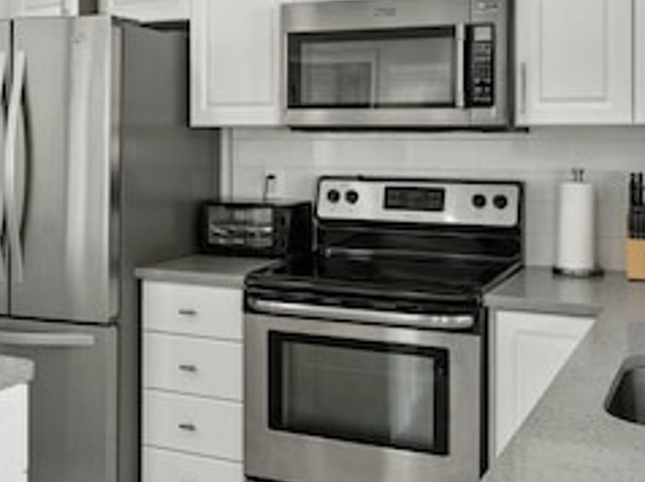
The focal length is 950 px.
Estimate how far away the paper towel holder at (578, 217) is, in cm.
301.8
